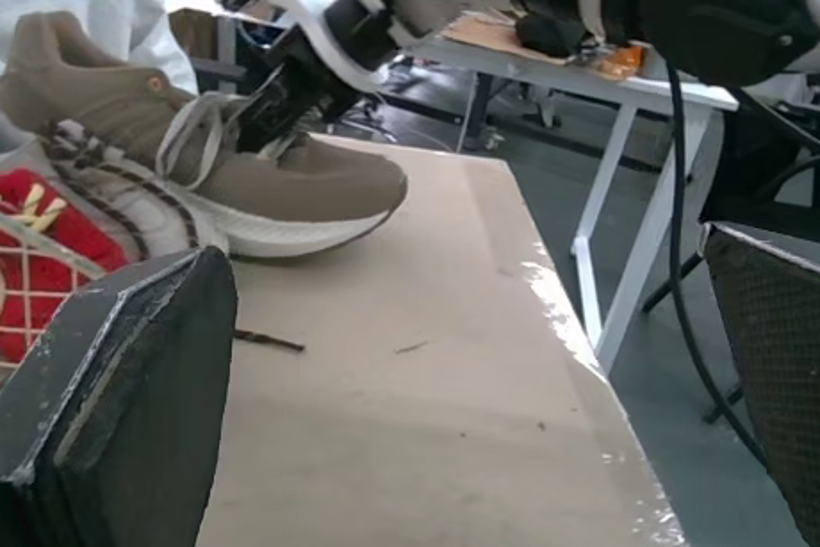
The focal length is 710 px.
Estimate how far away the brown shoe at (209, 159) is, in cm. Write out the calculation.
Physical size ≈ 21.8 cm
Edge pixels: (8, 67), (368, 232)
Apparent size = √((368 − 8)² + (232 − 67)²) = 396 px
Depth = focal length × physical size ÷ apparent size = 710 × 21.8 ÷ 396 = 39.1 cm
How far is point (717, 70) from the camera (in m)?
0.296
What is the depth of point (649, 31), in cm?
30.4
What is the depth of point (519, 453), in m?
0.305
